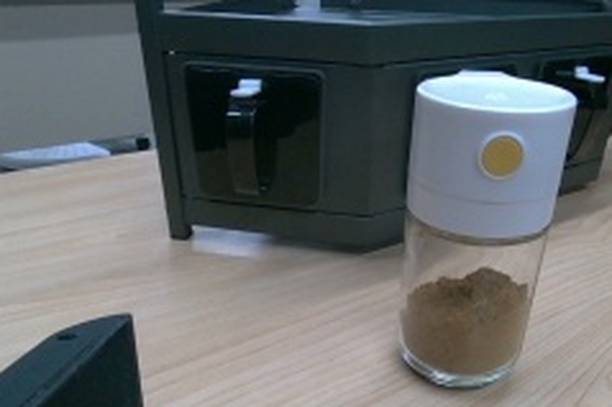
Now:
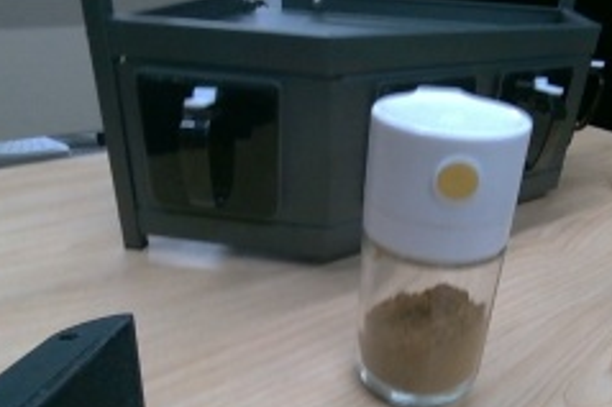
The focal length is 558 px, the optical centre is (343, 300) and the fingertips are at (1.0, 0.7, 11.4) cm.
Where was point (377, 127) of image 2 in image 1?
[422, 104]
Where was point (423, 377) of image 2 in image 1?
[466, 356]
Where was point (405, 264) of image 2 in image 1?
[448, 241]
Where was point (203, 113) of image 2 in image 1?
[249, 102]
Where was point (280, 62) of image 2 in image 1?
[323, 52]
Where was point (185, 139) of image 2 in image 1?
[231, 128]
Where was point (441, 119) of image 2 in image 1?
[486, 96]
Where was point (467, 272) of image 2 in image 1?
[510, 250]
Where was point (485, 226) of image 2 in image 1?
[528, 203]
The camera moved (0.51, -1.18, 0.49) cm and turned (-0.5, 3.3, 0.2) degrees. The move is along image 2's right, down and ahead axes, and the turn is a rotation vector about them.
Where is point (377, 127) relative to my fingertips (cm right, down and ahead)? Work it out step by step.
Same point in image 1: (422, 104)
Lens distortion: small
Corrected for the turn = (422, 104) rotated by (0.5, -3.3, -0.2) degrees = (389, 100)
Disparity in y = 100 - 127 = -27 px
Pixels from centre = 100 - 300 = -200 px
Depth = (focal length * move down - pixels from centre * move ahead) / disparity = (558 * (-1.18) - (-200) * 0.49) / (-27) = (-658.44 - (-98)) / (-27) = -560.44 / (-27) = 20.8 cm
Right of the camera = (x - centre x) * depth / focal length = (377 - 343) * 20.8 / 558 = 1.3 cm
Down from the camera = (y - centre y) * depth / focal length = (127 - 300) * 20.8 / 558 = -6.4 cm
From the fingertips = (right, down, depth) - fingertips = (1.3, -6.4, 20.8) - (1.0, 0.7, 11.4) = (0.3, -7.1, 9.4) cm
Between the fingers? no
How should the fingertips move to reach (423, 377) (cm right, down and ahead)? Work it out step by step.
Same point in image 1: (466, 356)
Lens distortion: small
Corrected for the turn = (466, 356) rotated by (0.5, -3.3, -0.2) degrees = (433, 350)
Disparity in y = 350 - 377 = -27 px
Pixels from centre = 350 - 300 = 50 px
Depth = (focal length * move down - pixels from centre * move ahead) / disparity = (558 * (-1.18) - 50 * 0.49) / (-27) = (-658.44 - 24.5) / (-27) = -682.94 / (-27) = 25.3 cm
Right of the camera = (x - centre x) * depth / focal length = (423 - 343) * 25.3 / 558 = 3.6 cm
Down from the camera = (y - centre y) * depth / focal length = (377 - 300) * 25.3 / 558 = 3.5 cm
From the fingertips = (right, down, depth) - fingertips = (3.6, 3.5, 25.3) - (1.0, 0.7, 11.4) = (2.6, 2.8, 13.9) cm
Between the fingers? no
